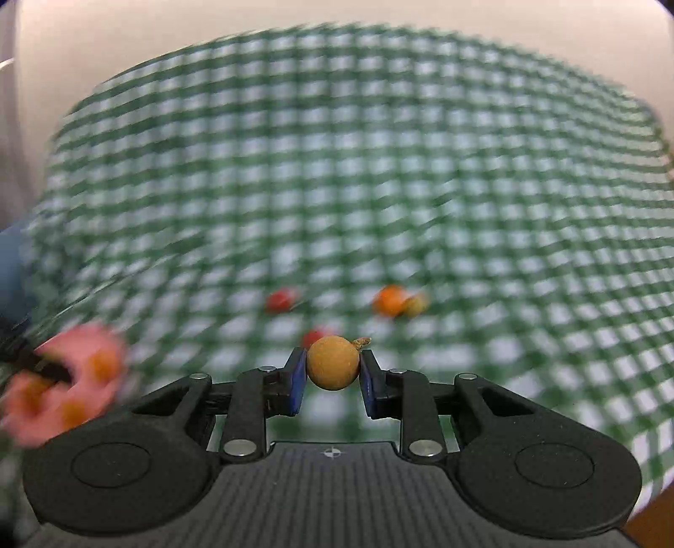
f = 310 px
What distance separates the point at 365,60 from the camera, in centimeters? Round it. 53 cm.
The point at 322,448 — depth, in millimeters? 58 mm.
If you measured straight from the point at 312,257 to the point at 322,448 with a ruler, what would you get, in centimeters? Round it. 44 cm.
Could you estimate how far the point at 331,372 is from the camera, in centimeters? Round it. 13 cm.
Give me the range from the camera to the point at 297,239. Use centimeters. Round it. 51 cm.
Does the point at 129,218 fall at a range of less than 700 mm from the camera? Yep.
